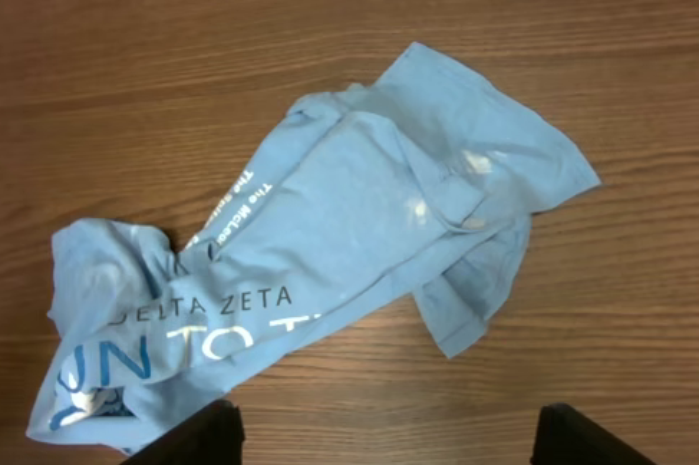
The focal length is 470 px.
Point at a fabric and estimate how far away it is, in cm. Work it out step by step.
Position in the image: (402, 172)
Edges: (42, 387), (564, 136)
Span in pixels = √((564 - 42)² + (387 - 136)²) = 579 px
Real span ≈ 44.9 cm
Depth = focal length · real span / span in pixels = 470 · 44.9 / 579 = 36.4 cm
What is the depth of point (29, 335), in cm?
42.3
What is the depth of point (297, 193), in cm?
37.3
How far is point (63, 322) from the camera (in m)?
0.410
